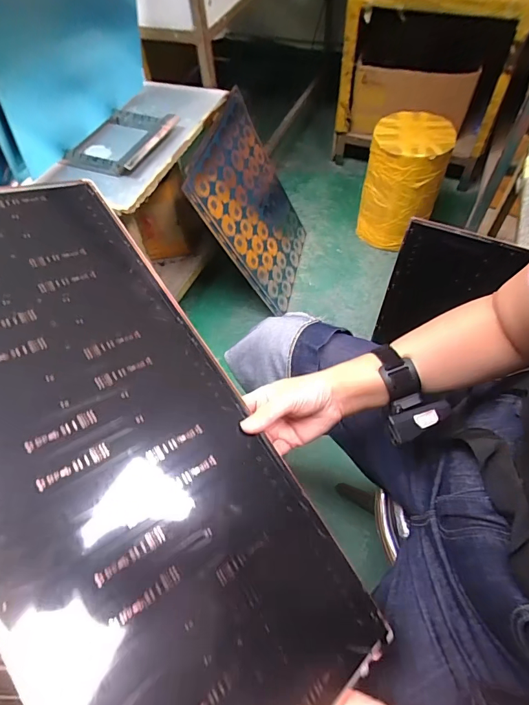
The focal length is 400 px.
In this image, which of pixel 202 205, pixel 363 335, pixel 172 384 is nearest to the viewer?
pixel 172 384

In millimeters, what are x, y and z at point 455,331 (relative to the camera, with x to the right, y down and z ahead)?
(197, -22, 415)

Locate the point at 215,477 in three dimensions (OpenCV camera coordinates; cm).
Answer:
(-4.5, 11.3, 36.3)

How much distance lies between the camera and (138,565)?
308mm

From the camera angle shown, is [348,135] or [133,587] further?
[348,135]

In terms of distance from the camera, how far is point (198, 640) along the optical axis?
30.3 cm

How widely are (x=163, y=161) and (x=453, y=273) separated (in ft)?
1.946

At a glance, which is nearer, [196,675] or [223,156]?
[196,675]

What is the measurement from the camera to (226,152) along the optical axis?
0.997 m

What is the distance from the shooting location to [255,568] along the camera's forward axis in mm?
344

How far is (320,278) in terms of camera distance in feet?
4.205

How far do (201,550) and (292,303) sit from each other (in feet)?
3.095

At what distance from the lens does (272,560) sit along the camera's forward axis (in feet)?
1.154

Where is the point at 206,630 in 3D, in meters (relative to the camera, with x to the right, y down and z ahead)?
(-0.044, 0.212, 0.308)

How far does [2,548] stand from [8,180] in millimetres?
773

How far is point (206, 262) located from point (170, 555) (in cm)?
92.4

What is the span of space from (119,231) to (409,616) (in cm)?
53.3

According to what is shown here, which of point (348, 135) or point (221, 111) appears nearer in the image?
point (221, 111)

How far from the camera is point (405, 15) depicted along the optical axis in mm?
1317

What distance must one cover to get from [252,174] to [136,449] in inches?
37.39

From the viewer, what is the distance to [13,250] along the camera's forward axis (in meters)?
0.388

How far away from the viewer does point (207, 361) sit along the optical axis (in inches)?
16.25

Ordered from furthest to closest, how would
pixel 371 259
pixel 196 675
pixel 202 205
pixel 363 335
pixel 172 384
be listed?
pixel 371 259 → pixel 363 335 → pixel 202 205 → pixel 172 384 → pixel 196 675
